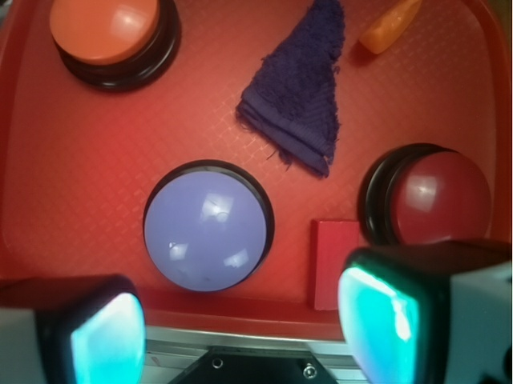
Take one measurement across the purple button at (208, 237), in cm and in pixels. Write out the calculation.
Physical size ≈ 7.8 cm
Edge pixels: (208, 160), (208, 291)
Size in the image = 291 - 160 = 131 px
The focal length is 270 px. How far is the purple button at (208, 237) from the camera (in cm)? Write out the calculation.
Distance = focal length × physical size / size in the image = 270 × 7.8 / 131 = 16.1 cm
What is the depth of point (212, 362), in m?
0.162
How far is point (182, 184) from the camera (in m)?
0.150
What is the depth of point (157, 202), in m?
0.150
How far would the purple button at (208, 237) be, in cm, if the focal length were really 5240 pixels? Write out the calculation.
Distance = focal length × physical size / size in the image = 5240 × 7.8 / 131 = 312.0 cm
